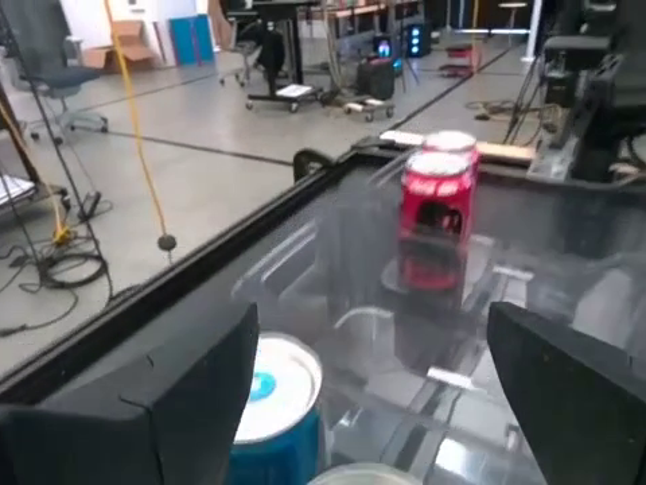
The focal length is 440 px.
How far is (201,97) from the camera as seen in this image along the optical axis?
4.661 meters

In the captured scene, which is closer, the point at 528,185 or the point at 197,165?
the point at 528,185

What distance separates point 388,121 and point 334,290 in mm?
3381

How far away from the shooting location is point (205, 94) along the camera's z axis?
4700 millimetres

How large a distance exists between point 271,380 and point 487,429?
0.652 feet

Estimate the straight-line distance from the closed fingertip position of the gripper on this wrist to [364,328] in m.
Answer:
0.294

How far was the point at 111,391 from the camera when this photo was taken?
2.46 inches

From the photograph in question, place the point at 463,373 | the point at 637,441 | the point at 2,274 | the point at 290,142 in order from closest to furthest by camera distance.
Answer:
the point at 637,441
the point at 463,373
the point at 2,274
the point at 290,142

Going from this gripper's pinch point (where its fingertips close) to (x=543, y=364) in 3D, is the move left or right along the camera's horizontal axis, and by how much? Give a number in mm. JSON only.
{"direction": "right", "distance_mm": 28}

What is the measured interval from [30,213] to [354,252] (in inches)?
112.94

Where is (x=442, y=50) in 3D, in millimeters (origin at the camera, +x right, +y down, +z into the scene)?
(1394, -2241, 5044)

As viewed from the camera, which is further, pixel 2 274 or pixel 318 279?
pixel 2 274

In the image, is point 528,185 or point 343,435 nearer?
point 343,435

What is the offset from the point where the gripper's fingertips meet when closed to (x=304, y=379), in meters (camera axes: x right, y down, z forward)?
(-0.021, 0.033, 0.060)

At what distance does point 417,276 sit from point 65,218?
2630 mm

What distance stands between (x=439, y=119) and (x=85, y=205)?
2659 mm

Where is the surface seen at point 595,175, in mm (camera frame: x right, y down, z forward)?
(368, -90, 571)

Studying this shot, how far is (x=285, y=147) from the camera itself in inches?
125.63

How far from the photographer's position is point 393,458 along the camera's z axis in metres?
0.283

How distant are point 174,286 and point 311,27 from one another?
4467mm

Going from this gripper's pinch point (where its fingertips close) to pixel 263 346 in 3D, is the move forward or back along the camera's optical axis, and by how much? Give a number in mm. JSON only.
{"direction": "forward", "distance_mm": 76}

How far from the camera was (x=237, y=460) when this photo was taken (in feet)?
0.505

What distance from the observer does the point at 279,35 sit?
163.74 inches

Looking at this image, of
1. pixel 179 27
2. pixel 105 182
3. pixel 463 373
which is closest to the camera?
pixel 463 373

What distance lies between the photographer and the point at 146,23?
474.3 cm

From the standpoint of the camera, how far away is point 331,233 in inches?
14.53

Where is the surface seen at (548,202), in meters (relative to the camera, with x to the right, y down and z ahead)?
(0.303, -0.053, 0.573)
